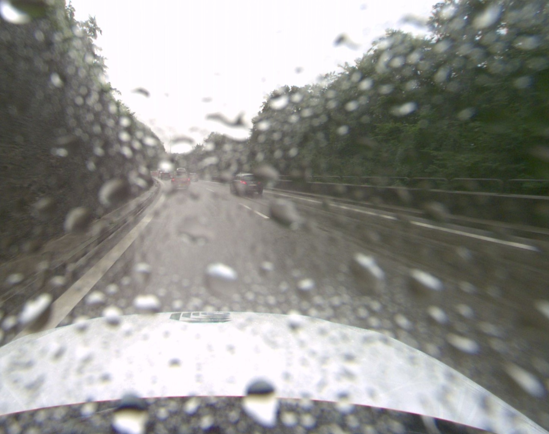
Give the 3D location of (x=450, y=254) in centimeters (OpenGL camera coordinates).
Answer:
(301, -60, -746)

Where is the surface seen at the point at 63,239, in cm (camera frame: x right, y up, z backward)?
(-449, -53, -724)

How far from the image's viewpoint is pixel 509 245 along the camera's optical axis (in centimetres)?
852

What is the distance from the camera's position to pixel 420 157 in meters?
28.1

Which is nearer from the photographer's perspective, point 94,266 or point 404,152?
point 94,266

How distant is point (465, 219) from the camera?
11.6 m

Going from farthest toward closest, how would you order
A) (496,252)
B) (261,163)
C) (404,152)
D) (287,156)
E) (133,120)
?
1. (287,156)
2. (261,163)
3. (404,152)
4. (133,120)
5. (496,252)

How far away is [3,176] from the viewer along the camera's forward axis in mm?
5538

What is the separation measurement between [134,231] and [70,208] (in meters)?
1.74

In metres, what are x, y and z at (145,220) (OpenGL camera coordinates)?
(-4.14, -0.14, -11.36)

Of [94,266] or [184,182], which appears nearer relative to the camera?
[94,266]

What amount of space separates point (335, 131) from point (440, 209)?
3022 centimetres

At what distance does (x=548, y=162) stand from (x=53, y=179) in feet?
63.9

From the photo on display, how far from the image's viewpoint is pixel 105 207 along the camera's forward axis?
1175 centimetres

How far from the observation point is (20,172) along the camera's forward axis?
6098 millimetres

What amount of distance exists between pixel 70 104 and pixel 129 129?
1619cm

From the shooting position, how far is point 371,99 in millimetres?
39772

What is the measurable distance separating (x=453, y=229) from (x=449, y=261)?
3.95m

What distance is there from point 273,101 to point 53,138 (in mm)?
59430

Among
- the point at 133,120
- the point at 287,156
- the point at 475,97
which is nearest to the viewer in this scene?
the point at 133,120

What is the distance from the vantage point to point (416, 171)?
25.9 m

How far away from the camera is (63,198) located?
26.5 ft

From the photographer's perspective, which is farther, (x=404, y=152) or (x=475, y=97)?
(x=475, y=97)
